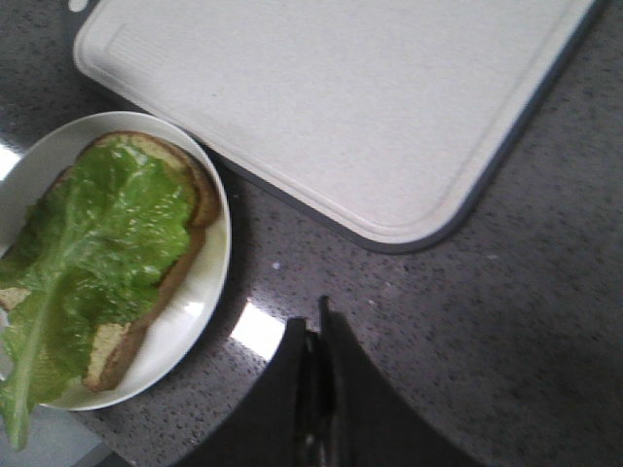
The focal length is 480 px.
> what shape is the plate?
round
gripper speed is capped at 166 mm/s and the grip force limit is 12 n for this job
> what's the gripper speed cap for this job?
166 mm/s
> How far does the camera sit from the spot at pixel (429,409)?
It's 25 cm away.
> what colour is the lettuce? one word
green
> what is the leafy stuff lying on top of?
a slice of bread
